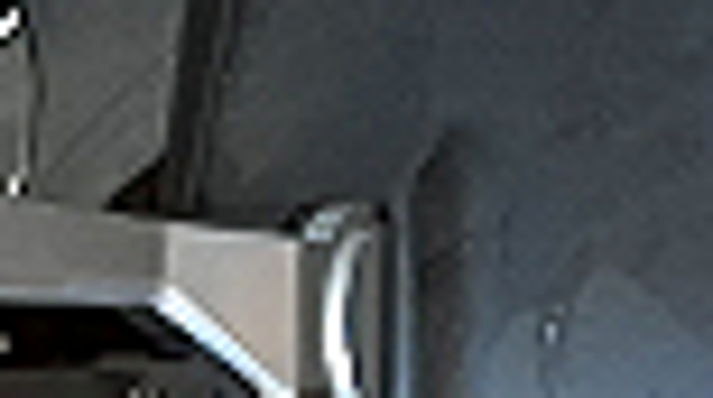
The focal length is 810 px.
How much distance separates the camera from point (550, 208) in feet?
1.397

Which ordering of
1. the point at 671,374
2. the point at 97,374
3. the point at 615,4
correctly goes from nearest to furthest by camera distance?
the point at 97,374, the point at 671,374, the point at 615,4

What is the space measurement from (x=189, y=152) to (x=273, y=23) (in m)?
0.111

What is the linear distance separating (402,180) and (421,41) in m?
0.135

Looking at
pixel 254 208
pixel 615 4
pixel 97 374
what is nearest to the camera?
pixel 97 374

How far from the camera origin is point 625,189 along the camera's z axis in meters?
0.410

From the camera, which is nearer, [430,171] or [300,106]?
[430,171]

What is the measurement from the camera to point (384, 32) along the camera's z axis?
543 mm

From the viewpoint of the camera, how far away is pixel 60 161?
59.9cm

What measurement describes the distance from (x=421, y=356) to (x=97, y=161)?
0.283m

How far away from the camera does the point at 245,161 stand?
55.5 centimetres

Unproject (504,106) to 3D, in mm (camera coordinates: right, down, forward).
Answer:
(84, -52, 454)

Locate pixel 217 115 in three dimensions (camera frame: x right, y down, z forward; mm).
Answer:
(-95, -57, 582)

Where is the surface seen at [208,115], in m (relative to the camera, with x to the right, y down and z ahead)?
(-0.102, -0.057, 0.582)

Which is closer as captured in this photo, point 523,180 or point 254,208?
point 523,180

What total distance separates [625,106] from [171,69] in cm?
31.0

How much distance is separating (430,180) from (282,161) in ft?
0.398

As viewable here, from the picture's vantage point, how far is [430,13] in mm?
532

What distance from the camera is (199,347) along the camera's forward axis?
32.8cm

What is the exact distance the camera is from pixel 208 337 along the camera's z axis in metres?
0.325

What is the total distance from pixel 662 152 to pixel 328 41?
0.813 ft

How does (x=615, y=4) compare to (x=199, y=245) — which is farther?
(x=615, y=4)

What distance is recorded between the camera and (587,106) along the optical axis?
432 mm
